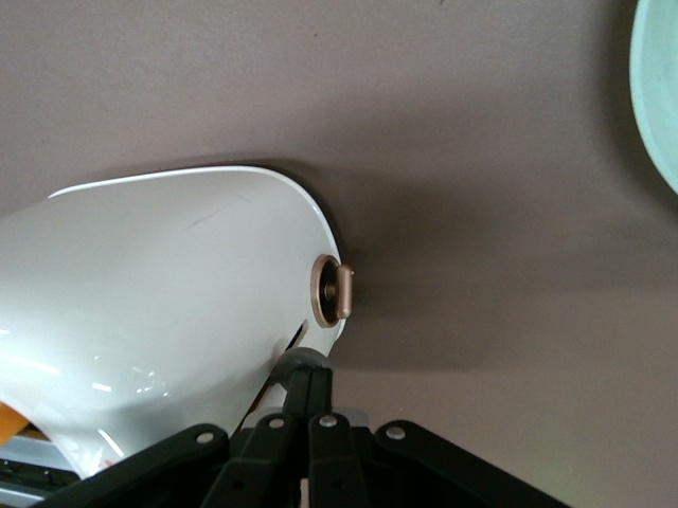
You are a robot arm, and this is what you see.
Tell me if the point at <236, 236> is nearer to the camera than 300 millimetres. Yes
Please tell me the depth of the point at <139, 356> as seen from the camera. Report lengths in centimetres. 11.8 centimetres
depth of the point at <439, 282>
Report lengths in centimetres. 24.8 centimetres
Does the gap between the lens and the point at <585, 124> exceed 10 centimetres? Yes
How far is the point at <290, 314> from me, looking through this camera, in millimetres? 184 millimetres
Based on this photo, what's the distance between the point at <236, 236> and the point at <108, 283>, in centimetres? 5.5 centimetres
